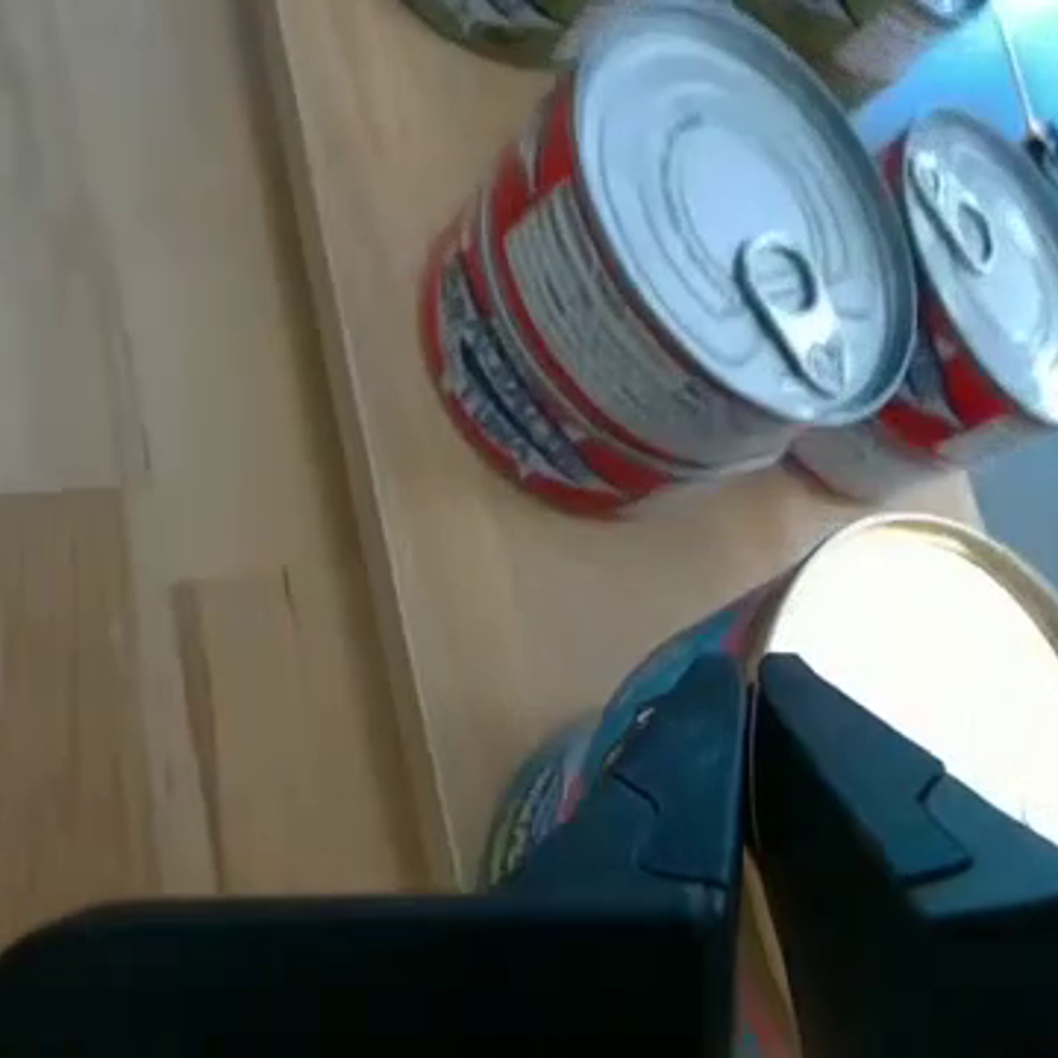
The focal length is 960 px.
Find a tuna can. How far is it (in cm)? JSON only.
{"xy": [697, 251], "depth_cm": 16.5}
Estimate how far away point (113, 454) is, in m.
0.201
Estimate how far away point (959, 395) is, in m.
0.219
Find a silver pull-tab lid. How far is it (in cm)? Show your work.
Position in the image: (803, 324)
Opposite edges: (757, 235), (838, 396)
Size in pixels = √((838 − 757)² + (396 − 235)²) = 180 px
Actual size ≈ 3.3 cm
Distance from the camera = focal length × actual size ÷ size in pixels = 960 × 3.3 ÷ 180 = 17.6 cm
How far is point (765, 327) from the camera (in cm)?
17.1
